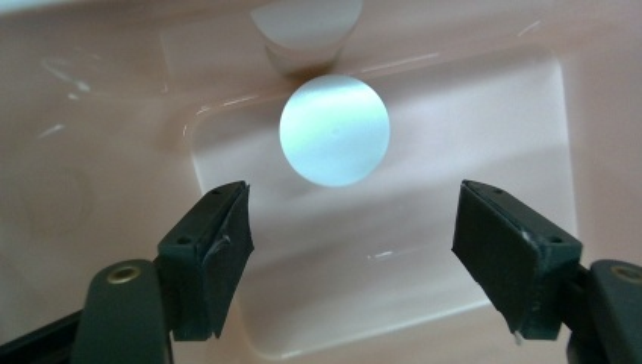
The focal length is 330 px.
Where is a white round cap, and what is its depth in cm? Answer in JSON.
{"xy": [335, 131], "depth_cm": 11.7}
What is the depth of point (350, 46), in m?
0.16
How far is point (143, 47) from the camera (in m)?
0.15
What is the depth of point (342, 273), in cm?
18.5
